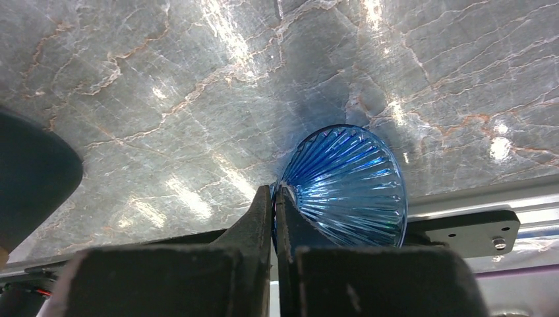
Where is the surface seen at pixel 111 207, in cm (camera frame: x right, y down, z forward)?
(-16.6, 4.8, 28.0)

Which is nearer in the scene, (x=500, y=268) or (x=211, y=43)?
(x=211, y=43)

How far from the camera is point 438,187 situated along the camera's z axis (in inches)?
8.65

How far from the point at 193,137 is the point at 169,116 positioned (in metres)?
0.022

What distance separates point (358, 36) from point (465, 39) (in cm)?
5.0

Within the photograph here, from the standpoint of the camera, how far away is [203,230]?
302mm

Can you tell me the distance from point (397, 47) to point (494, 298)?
397 millimetres

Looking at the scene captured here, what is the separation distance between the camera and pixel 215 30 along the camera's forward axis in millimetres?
139

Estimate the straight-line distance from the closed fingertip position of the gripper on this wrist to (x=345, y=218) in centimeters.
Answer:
6.0

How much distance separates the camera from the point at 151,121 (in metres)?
0.189

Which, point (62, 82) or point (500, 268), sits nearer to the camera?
point (62, 82)

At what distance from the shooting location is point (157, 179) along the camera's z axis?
0.239 m

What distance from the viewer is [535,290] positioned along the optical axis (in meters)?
0.339

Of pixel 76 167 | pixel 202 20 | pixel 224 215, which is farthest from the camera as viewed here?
pixel 224 215

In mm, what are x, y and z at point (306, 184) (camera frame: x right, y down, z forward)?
(18, 16, 182)

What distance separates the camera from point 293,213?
104 millimetres

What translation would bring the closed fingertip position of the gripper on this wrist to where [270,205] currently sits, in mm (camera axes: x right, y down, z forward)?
(-1, 1, -36)

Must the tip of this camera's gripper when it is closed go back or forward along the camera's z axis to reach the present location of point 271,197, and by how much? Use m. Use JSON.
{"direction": "back", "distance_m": 0.023}

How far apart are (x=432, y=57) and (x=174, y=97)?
14.5cm

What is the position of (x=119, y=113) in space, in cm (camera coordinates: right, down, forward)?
(-10.5, -3.0, 18.6)

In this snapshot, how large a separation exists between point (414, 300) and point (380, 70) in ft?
0.458

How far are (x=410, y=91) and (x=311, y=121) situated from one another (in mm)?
59

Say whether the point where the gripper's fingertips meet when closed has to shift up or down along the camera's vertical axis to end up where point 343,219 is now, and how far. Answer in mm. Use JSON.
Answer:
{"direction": "down", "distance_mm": 21}

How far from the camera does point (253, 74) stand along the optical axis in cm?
15.7

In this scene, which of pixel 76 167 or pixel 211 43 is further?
pixel 76 167

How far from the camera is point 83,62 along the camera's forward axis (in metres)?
0.159

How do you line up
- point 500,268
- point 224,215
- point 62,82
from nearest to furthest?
point 62,82
point 224,215
point 500,268
